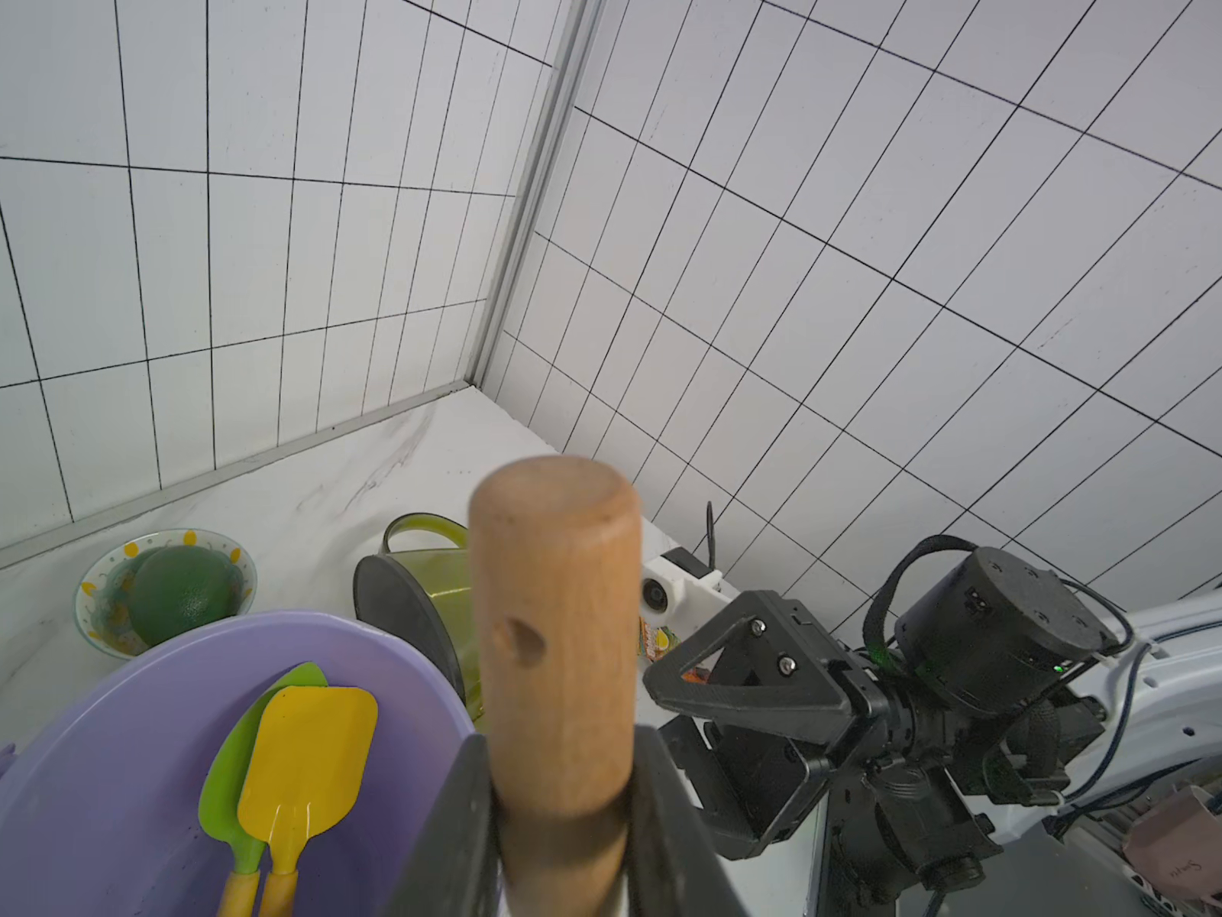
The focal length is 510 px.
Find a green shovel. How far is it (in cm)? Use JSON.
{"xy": [228, 769], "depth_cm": 27.3}
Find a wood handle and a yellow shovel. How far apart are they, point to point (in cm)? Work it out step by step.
Wood handle: pixel (554, 507), depth ≈ 6.1 cm
Yellow shovel: pixel (305, 772), depth ≈ 28.7 cm
Offset in the image plane ≈ 20.7 cm
Depth offset = 28.7 − 6.1 = 22.6 cm
Total distance = √(offset in the image plane² + depth offset²) = √(20.7² + 22.6²) = 30.6 cm
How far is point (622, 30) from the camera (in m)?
0.647
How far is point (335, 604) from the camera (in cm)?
51.1
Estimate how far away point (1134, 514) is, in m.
0.538
